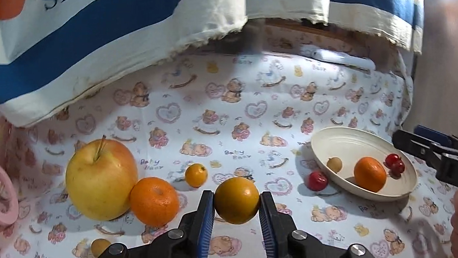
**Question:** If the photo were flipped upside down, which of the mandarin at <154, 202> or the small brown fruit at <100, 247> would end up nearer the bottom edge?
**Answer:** the mandarin

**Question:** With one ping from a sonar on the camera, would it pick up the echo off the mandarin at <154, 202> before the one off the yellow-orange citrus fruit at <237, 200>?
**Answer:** no

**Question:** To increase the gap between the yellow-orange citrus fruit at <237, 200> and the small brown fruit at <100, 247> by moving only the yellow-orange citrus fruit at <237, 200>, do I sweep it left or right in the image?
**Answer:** right

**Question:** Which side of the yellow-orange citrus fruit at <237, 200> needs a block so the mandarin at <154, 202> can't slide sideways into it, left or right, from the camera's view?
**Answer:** left

